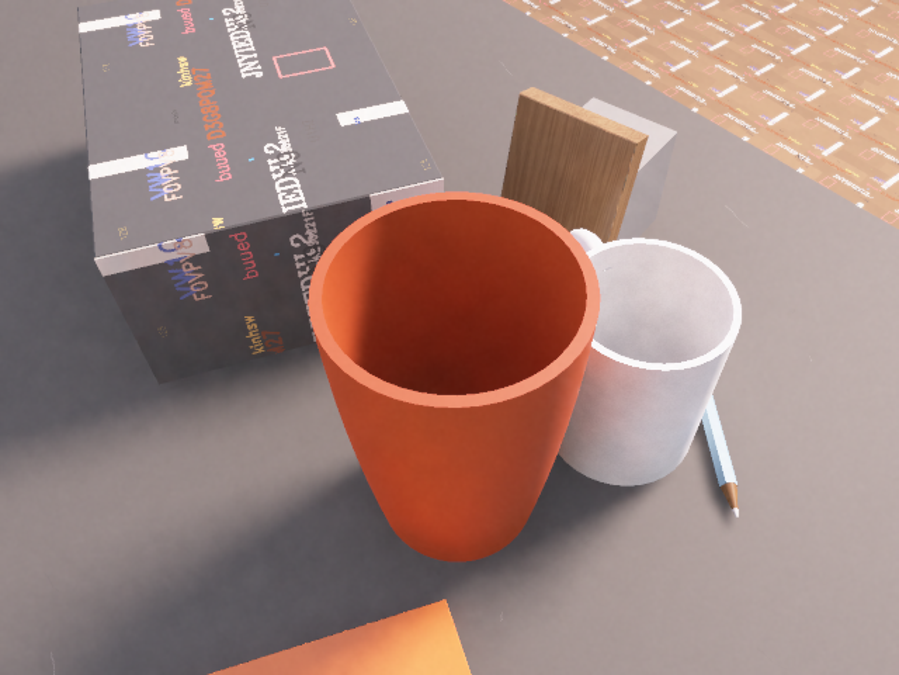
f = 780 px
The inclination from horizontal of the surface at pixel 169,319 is 90 degrees.
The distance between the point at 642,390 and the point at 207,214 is 20 centimetres.
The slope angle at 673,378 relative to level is 90 degrees.
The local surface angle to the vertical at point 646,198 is 0 degrees.
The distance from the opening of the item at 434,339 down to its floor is 13 centimetres.
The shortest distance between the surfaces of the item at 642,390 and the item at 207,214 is 6 centimetres.
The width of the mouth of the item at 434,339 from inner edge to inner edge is 8 centimetres.
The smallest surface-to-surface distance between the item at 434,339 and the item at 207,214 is 6 centimetres.
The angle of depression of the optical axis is 51 degrees.
